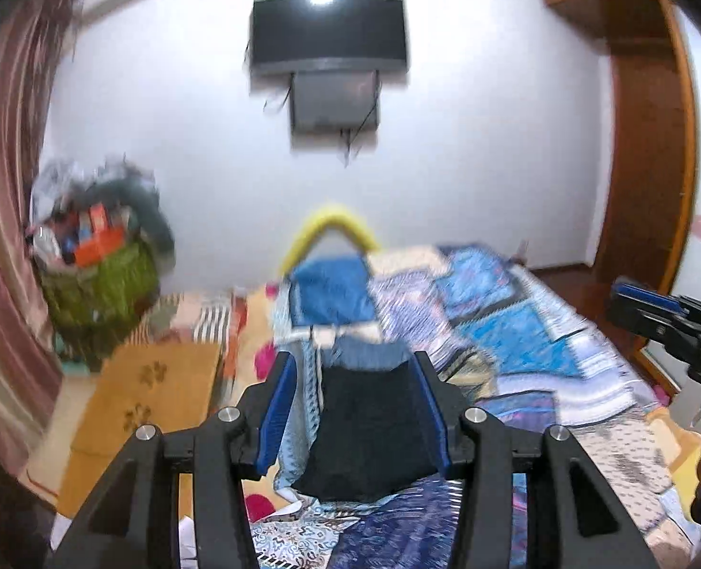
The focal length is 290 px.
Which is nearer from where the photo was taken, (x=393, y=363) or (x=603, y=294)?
(x=393, y=363)

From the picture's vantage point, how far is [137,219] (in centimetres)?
110.0

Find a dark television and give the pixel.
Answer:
[328,26]

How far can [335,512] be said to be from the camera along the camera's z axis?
0.309 meters

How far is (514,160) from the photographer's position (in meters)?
1.452

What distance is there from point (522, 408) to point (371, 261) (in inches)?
21.94

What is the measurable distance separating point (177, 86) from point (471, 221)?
1.772 m

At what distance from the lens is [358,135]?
1.288 metres

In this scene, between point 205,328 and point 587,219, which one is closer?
point 205,328

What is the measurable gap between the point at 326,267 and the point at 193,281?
1.075 m

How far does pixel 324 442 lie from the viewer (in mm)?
375

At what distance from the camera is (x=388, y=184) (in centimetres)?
142.9

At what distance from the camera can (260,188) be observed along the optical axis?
1.329 meters

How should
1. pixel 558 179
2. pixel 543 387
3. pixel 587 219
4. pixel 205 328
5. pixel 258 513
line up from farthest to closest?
pixel 587 219, pixel 558 179, pixel 205 328, pixel 543 387, pixel 258 513

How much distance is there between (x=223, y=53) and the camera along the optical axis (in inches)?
38.04

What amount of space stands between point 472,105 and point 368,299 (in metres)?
1.314

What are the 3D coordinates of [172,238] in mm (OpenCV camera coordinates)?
(-918, -239, 1302)

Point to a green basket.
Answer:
[99, 288]

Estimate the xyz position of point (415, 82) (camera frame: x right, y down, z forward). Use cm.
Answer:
(32.2, -101.0, 118.6)
